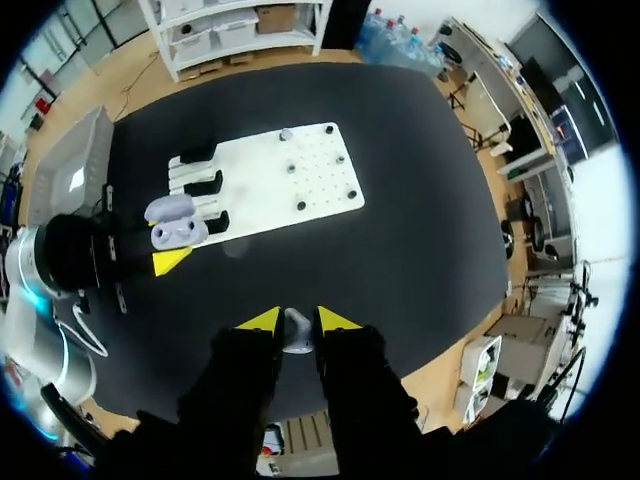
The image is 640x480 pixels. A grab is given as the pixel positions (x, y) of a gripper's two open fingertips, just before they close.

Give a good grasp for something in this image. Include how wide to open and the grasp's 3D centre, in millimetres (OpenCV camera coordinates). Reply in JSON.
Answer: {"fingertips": [[276, 141], [296, 142]], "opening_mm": 32, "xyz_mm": [-33, -144, 312]}

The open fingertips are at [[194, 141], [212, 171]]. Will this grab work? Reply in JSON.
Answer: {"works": true}

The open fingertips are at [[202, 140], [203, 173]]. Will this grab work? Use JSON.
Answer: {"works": true}

